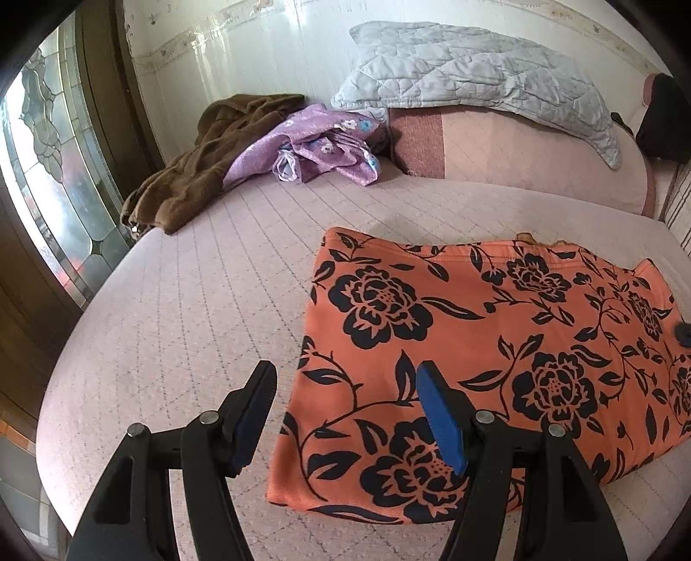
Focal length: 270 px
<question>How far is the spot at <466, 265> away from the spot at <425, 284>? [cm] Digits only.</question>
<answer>5.9</answer>
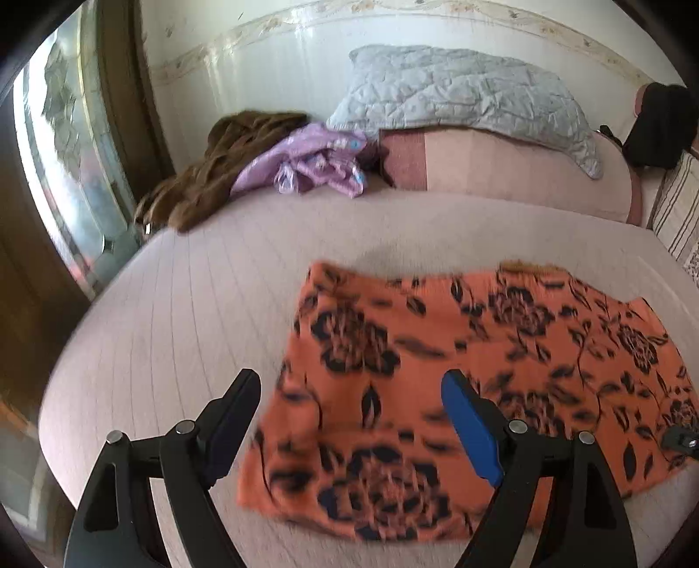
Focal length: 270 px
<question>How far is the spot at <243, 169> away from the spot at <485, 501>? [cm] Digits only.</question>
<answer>64.3</answer>
